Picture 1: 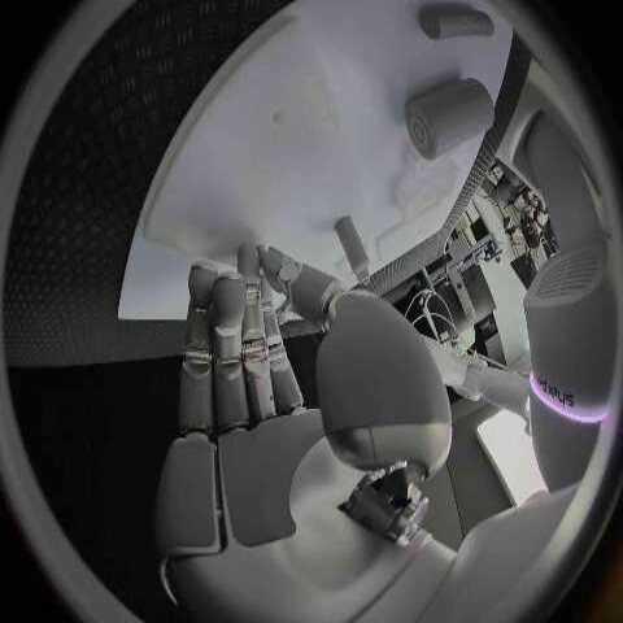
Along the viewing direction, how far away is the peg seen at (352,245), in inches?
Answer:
5.2
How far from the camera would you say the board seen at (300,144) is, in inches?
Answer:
2.9
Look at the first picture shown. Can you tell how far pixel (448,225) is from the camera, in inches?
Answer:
12.6
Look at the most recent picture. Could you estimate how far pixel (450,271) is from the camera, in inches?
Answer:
40.3
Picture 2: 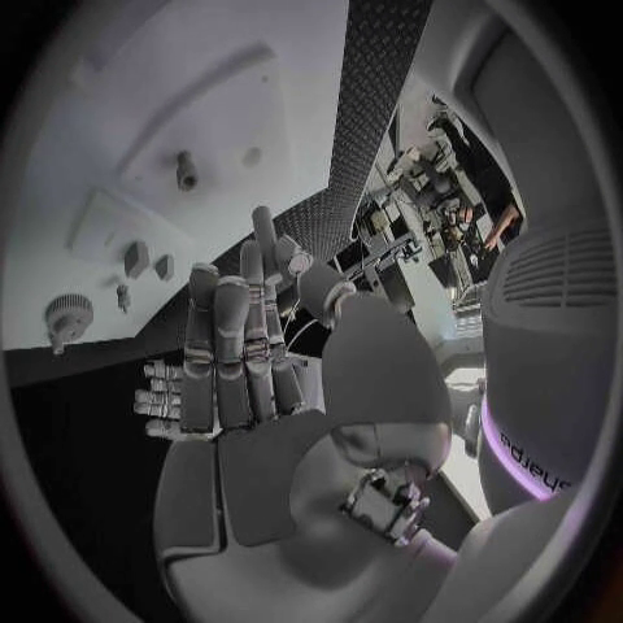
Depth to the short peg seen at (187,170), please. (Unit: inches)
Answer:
2.9
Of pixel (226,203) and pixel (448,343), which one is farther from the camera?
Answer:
pixel (448,343)
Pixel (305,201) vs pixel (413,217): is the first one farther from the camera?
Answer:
no
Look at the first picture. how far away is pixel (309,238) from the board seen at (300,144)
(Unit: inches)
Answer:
3.2
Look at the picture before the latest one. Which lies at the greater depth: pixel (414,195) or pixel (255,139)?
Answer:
pixel (414,195)
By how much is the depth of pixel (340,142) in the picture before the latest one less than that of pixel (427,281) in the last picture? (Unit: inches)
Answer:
120.3
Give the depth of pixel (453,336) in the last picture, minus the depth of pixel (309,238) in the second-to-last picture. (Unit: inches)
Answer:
115.0
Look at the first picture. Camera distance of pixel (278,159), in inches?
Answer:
3.0
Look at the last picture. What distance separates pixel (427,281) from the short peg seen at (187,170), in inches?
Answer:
159.9
